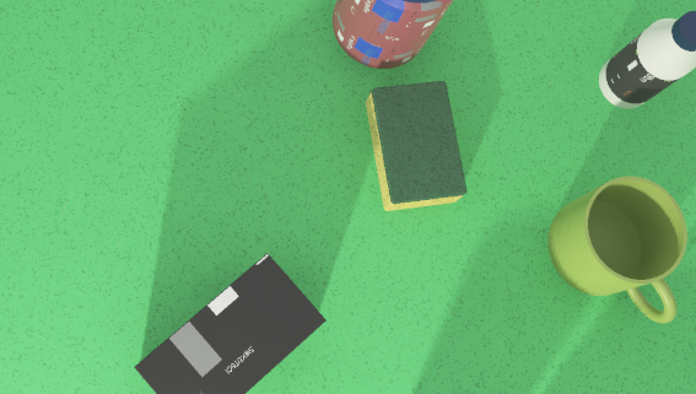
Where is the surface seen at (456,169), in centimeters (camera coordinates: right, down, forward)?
(9.1, -2.3, 80.3)

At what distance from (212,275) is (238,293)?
0.273 ft

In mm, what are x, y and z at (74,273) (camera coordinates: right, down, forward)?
(-220, 61, 765)

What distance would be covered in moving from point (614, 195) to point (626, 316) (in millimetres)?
105

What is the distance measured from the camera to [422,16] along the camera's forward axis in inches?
28.94

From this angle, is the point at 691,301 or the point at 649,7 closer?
the point at 691,301

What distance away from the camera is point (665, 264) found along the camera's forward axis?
2.578 ft

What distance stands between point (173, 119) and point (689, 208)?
0.468m

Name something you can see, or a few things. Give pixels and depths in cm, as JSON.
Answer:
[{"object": "sponge", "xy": [415, 145], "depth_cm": 80.2}, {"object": "box", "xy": [230, 345], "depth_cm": 69.6}, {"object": "bottle", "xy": [656, 59], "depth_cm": 79.0}]

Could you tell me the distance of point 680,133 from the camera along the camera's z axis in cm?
88.5

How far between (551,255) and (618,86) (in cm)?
16.5

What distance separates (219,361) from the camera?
69.3cm

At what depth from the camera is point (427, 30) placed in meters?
0.776

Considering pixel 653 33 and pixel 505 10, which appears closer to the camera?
pixel 653 33

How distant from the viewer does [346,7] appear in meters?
0.783

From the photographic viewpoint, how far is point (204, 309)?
0.699 metres

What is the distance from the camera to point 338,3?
2.670 ft

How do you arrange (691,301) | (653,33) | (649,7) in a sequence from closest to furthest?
(653,33) < (691,301) < (649,7)
